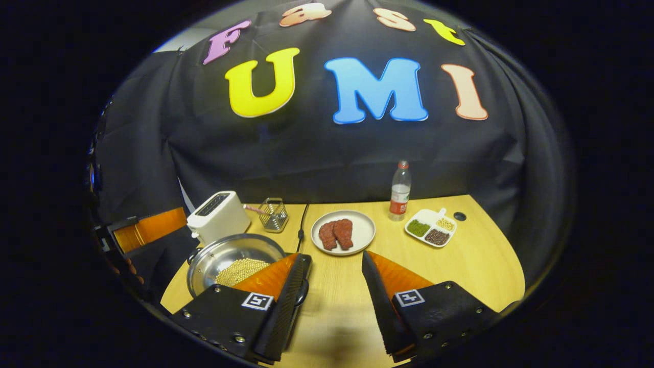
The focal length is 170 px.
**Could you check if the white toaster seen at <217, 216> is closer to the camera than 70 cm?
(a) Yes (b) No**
(a) Yes

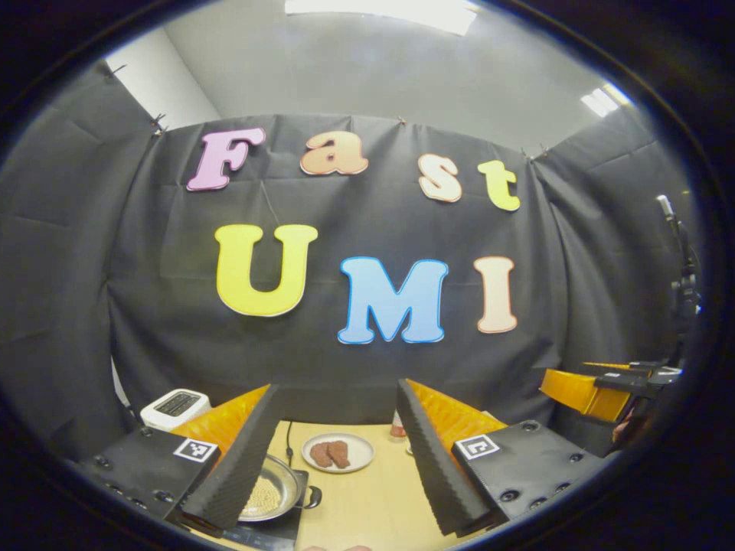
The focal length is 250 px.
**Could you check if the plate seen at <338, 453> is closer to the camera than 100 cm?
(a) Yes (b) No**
(a) Yes

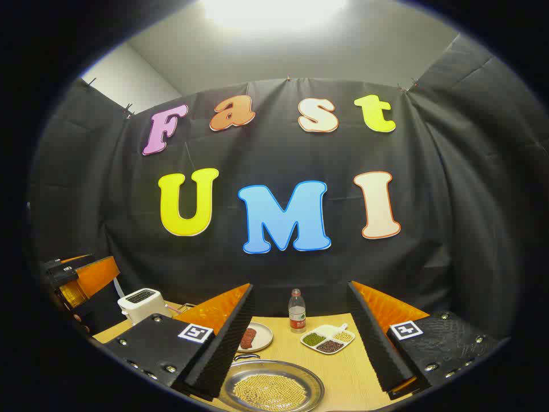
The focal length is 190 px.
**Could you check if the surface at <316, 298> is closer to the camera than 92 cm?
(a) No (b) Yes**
(b) Yes

